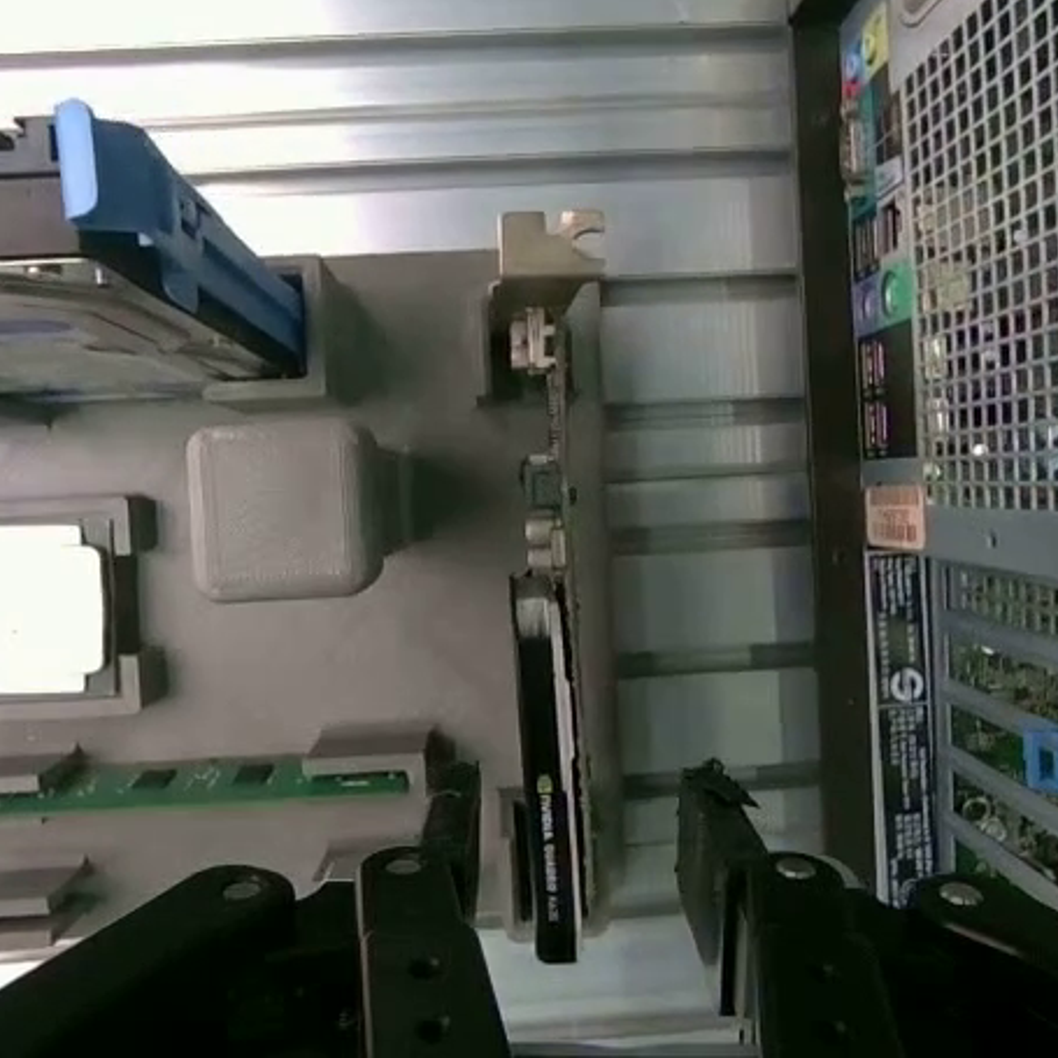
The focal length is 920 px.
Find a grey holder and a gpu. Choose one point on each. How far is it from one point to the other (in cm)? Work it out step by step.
Grey holder: pixel (277, 512), depth ≈ 14.5 cm
Gpu: pixel (549, 733), depth ≈ 21.4 cm
Gap across the image ≈ 6.8 cm
Depth gap = 21.4 − 14.5 = 6.9 cm
Straight-line distance = √(gap across the image² + depth gap²) = √(6.8² + 6.9²) = 9.7 cm
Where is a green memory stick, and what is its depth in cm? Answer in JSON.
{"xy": [170, 784], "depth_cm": 26.8}
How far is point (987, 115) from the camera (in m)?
0.20
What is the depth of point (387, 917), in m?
0.09
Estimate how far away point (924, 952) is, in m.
0.09
